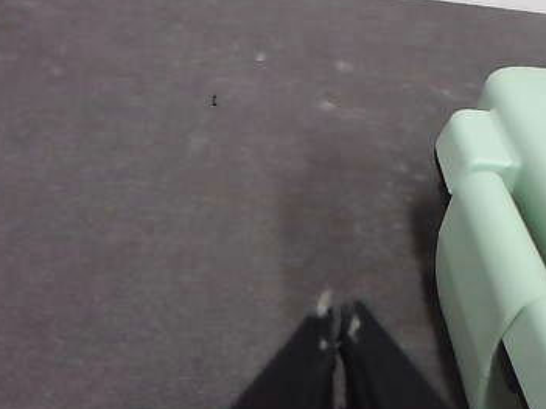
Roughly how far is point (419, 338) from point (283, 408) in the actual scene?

approx. 226 millimetres

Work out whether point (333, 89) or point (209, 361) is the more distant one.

point (333, 89)

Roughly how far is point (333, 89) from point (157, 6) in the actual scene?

approx. 184 millimetres

